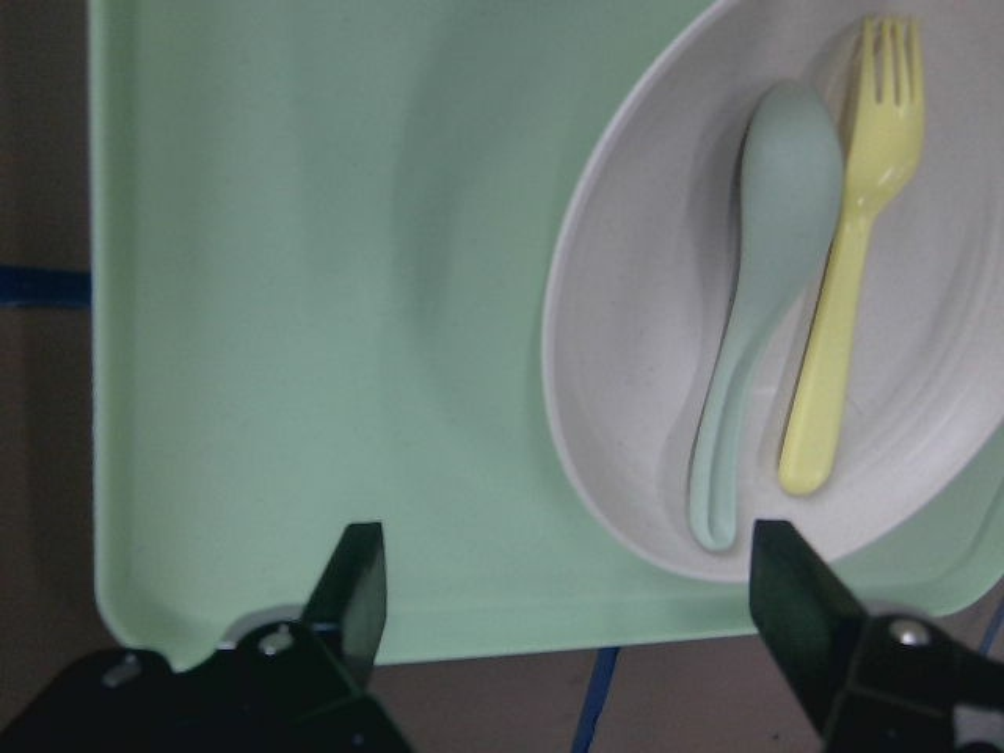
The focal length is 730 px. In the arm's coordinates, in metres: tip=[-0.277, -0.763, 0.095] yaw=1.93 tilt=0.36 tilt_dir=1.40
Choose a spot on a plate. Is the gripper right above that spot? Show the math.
Plate: pixel (647, 254)
Going straight down, the gripper lands at: (476, 405)
Error right in the picture ≈ 0.054 m
Error up in the picture ≈ 0.045 m
Picture right, in the arm's axes = (cos(yaw), sin(yaw)) = (cos(1.93), sin(1.93)) = (-0.352, 0.936)
Picture up, in the arm's axes = (-sin(yaw), cos(yaw)) = (-0.936, -0.352)
Move = error right * picture right + error up * picture up = 0.054 * (-0.352, 0.936) + 0.045 * (-0.936, -0.352) = (-0.061, 0.035) m
New position = tip + move = (-0.277, -0.763) + (-0.061, 0.035) = (-0.338, -0.728) m
Distance to move = sqrt((-0.061)^2 + 0.035^2) = 0.070 m
Lined up (within 0.02 m)? 0.070 >= 0.02, so no
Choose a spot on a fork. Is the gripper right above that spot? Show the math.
Fork: pixel (887, 116)
Going straight down, the gripper lands at: (476, 405)
Error right in the picture ≈ 0.128 m
Error up in the picture ≈ 0.083 m
Picture right, in the arm's axes = (cos(yaw), sin(yaw)) = (cos(1.93), sin(1.93)) = (-0.352, 0.936)
Picture up, in the arm's axes = (-sin(yaw), cos(yaw)) = (-0.936, -0.352)
Move = error right * picture right + error up * picture up = 0.128 * (-0.352, 0.936) + 0.083 * (-0.936, -0.352) = (-0.123, 0.091) m
New position = tip + move = (-0.277, -0.763) + (-0.123, 0.091) = (-0.400, -0.672) m
Distance to move = sqrt((-0.123)^2 + 0.091^2) = 0.153 m
Lined up (within 0.02 m)? 0.153 >= 0.02, so no
